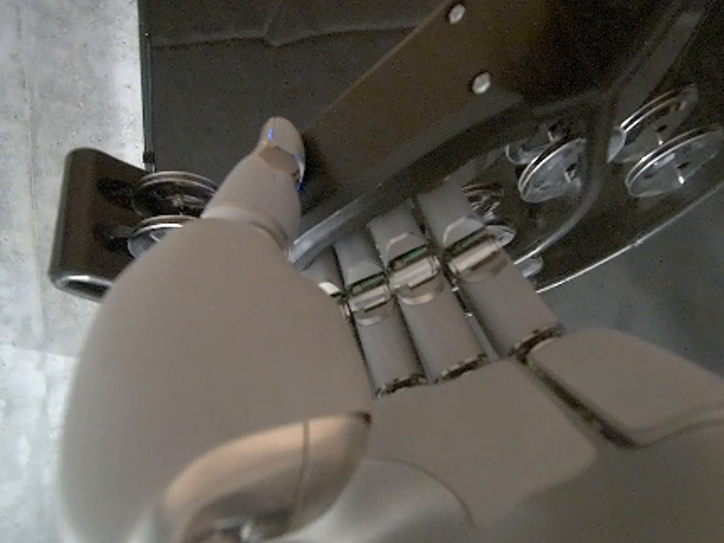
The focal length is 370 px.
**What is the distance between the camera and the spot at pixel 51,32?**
753 mm

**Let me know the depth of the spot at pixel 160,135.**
861 mm

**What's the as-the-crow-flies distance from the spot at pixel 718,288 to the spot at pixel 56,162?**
1121 mm

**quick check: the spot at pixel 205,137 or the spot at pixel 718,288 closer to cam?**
the spot at pixel 718,288

